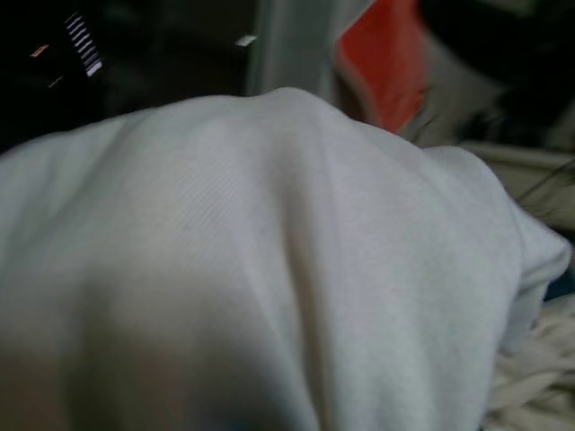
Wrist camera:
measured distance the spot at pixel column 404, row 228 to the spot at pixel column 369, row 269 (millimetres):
12
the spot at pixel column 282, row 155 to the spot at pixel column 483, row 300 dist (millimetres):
46
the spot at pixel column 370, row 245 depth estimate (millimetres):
65
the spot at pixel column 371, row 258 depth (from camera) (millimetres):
64
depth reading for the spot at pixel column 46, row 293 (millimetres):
61
